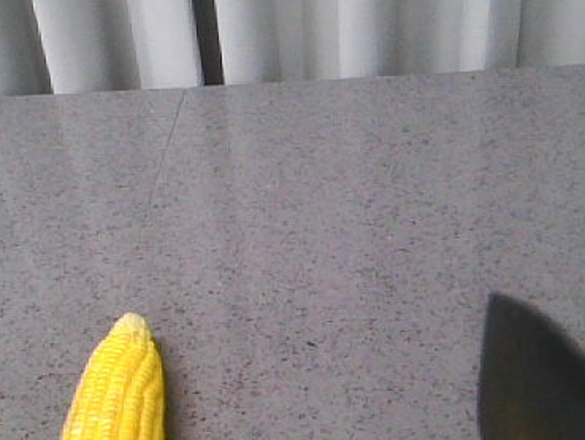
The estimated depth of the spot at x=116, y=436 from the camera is 35.2 centimetres.
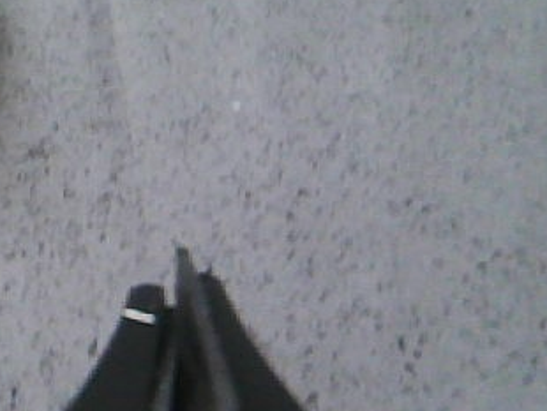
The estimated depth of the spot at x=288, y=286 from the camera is 21.9 centimetres.
